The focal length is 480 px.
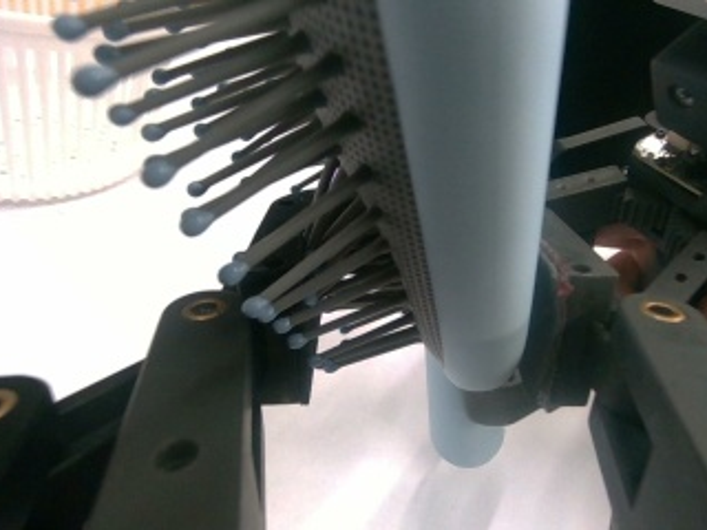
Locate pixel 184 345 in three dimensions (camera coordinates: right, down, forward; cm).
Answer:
(-2.5, 1.2, 7.2)

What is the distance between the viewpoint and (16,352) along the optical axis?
0.630 ft

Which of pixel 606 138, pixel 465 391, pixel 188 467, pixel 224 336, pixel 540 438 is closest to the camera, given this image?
pixel 188 467

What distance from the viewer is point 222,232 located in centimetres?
28.1

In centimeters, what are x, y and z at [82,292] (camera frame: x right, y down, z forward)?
(-12.0, 1.2, 22.1)

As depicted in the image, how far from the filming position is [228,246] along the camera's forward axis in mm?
275

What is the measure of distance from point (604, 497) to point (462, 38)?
0.865 ft

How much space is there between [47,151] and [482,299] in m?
0.234

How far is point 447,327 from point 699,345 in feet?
0.120

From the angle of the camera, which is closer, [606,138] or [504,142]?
[504,142]

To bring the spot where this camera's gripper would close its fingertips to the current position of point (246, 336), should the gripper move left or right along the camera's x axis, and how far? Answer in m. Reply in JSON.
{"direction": "left", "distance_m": 0.028}

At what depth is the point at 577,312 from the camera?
7.9 cm

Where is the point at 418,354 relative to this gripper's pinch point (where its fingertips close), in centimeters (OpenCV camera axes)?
(2.5, 5.4, 15.9)

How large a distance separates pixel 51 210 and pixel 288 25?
235 mm

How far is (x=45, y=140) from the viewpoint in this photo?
0.226m

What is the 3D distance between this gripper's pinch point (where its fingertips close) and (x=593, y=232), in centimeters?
10.8

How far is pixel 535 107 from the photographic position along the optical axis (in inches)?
2.05

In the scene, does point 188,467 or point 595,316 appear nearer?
point 188,467

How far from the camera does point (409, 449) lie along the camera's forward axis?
0.721 ft

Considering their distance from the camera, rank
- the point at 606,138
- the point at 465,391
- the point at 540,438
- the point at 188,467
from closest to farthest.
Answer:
the point at 188,467
the point at 465,391
the point at 606,138
the point at 540,438

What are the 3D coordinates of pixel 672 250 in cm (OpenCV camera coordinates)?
(10.8, -0.5, 15.5)

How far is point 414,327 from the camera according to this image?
0.296 ft

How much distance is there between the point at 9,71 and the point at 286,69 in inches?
7.50

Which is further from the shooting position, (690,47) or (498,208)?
(690,47)

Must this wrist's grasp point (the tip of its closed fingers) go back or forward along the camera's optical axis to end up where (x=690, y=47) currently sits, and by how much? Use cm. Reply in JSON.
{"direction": "forward", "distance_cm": 3.3}

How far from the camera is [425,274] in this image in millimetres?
71

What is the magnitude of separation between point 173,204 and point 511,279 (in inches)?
9.95
